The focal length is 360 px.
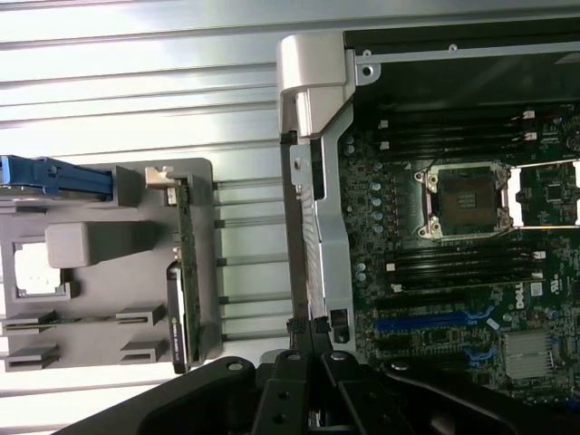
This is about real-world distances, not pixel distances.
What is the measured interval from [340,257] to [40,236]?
31.1 centimetres

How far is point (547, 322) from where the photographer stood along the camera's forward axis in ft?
1.176

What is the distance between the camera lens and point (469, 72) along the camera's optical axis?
0.234 metres

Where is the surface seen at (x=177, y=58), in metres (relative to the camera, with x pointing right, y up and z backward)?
(-0.116, 0.170, -0.367)

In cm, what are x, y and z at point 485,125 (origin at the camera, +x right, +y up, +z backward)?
(19.4, 9.5, -35.0)

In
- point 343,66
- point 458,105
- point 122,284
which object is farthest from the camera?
point 122,284

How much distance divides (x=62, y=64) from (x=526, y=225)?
1.645 feet

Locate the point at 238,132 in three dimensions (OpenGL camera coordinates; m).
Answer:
(-0.052, 0.092, -0.369)

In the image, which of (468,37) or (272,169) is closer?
(468,37)

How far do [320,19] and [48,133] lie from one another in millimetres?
307

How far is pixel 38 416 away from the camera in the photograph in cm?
37.3

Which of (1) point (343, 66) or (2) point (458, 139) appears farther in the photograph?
(2) point (458, 139)

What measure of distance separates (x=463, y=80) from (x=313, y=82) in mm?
126

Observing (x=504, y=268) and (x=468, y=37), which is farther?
(x=504, y=268)

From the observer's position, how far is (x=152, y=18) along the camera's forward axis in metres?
0.366

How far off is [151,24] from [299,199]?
0.783ft

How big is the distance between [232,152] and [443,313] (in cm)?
26.8

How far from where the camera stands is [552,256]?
357mm

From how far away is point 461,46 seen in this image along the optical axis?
0.203 meters

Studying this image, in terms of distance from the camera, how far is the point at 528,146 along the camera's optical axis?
1.158 feet

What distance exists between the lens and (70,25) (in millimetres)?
365

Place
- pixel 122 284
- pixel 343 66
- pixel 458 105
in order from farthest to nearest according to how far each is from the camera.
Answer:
pixel 122 284 > pixel 458 105 > pixel 343 66

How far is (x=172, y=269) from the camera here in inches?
11.51
